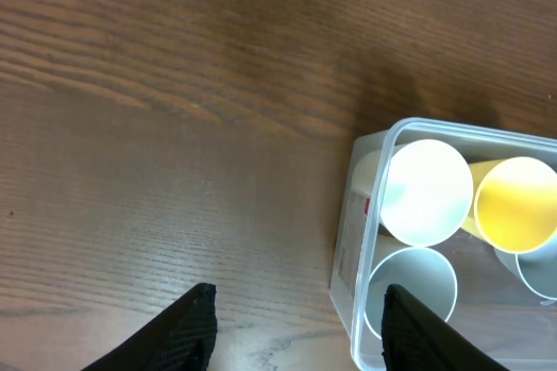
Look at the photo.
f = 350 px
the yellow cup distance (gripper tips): 26.9 centimeters
